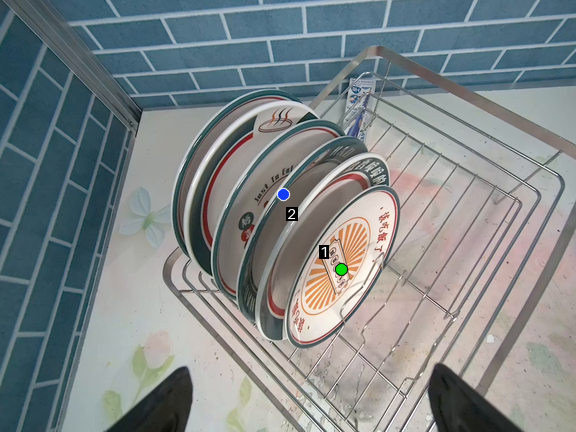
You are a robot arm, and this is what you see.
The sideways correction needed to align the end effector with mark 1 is 3.8 cm to the right.
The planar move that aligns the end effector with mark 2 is 1.7 cm to the left and 3.2 cm up.
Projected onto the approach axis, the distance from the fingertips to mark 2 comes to 11.2 cm.
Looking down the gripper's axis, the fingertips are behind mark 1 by 15.8 cm.
